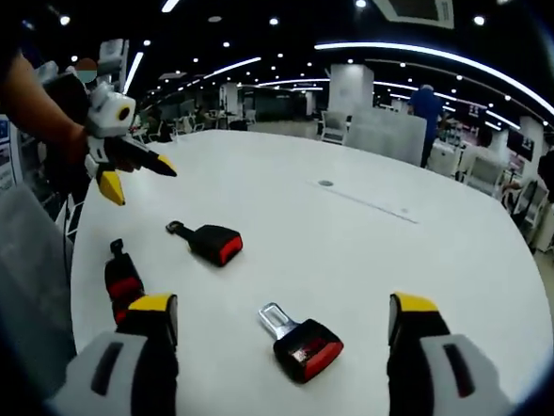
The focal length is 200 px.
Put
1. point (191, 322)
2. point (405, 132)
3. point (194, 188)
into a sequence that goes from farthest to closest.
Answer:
1. point (405, 132)
2. point (194, 188)
3. point (191, 322)

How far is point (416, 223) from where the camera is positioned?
341mm

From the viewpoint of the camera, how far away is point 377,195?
45.7 centimetres

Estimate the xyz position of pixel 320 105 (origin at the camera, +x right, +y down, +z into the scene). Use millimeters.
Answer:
(1307, -3076, 5322)

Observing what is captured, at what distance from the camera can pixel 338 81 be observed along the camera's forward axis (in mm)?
4254

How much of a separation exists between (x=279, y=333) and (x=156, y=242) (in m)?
0.245

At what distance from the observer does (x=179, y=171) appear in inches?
23.87

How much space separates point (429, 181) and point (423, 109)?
1.822 metres

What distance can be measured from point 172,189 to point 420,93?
260.4 cm

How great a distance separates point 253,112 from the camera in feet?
17.934

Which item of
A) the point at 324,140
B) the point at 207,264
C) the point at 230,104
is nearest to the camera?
the point at 207,264

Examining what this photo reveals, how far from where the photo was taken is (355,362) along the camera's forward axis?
131mm

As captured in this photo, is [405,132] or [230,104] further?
[230,104]

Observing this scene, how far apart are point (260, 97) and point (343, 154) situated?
5.822 m

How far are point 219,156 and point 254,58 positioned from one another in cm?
538.4

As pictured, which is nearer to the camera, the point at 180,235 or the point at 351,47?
the point at 180,235

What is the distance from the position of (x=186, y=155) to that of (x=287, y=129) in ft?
16.083

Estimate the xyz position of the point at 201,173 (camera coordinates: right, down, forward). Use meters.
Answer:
(-0.234, -0.107, 0.581)

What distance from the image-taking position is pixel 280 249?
28.2cm

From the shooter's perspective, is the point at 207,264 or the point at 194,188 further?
the point at 194,188

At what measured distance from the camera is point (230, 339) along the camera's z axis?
0.519 ft

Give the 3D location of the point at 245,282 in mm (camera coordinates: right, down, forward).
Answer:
(-37, 90, 226)

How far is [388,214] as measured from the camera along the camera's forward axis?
1.227 ft
